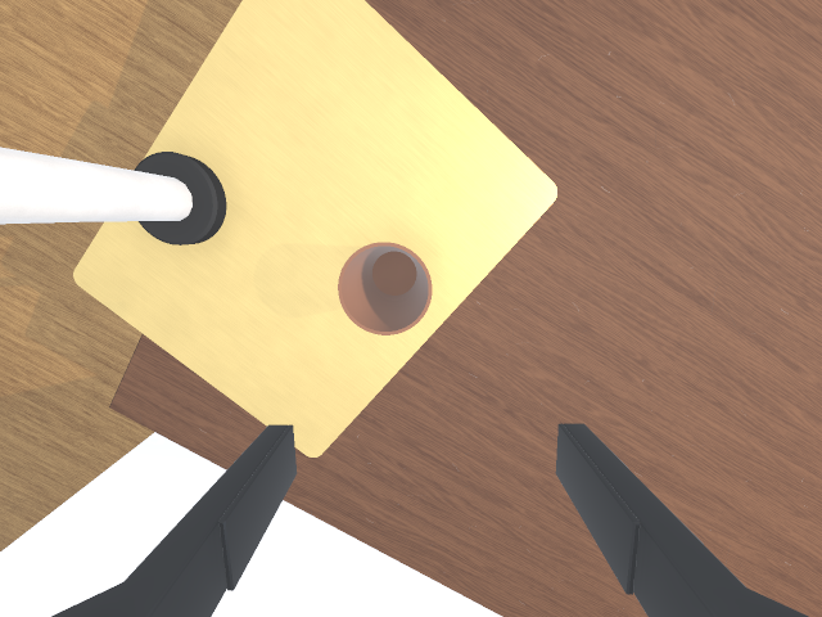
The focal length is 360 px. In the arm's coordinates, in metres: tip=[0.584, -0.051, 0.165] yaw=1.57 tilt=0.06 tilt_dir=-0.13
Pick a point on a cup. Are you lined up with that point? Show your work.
Cup: pixel (384, 288)
Spot straight below the gripper: (424, 295)
Offset right in the image ≈ -0.043 m
Offset up in the image ≈ -0.007 m
Image right, in the arm's axes = (cos(yaw), sin(yaw)) = (cos(1.57), sin(1.57)) = (0.001, 1.000)
Image up, in the arm's axes = (-sin(yaw), cos(yaw)) = (-1.000, 0.001)
Move = offset right · image right + offset up · image up = -0.043 · (0.001, 1.000) + (-0.007) · (-1.000, 0.001) = (0.007, -0.043) m
New position = tip + move = (0.584, -0.051) + (0.007, -0.043) = (0.591, -0.094) m
Distance to move = √(0.007² + (-0.043)²) = 0.044 m
Lined up (within 0.02 m)? 0.044 ≥ 0.02, so no
